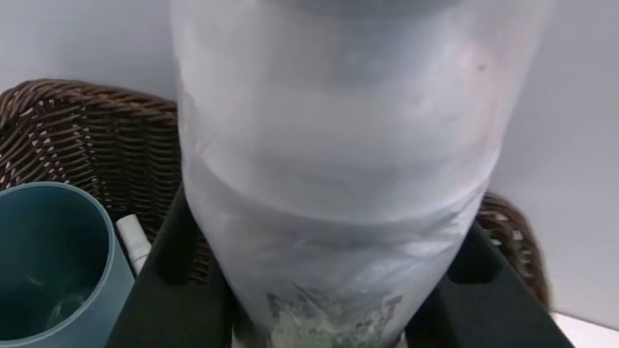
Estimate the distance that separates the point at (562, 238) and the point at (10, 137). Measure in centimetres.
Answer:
Just about 31.9cm.
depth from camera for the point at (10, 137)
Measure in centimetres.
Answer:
Close to 25.6cm.
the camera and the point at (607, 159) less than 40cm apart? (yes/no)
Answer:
Yes.
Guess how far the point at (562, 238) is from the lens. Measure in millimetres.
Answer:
287mm from the camera.
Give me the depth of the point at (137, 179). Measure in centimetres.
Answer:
Approximately 30.8cm.
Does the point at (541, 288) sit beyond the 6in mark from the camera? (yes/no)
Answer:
Yes.
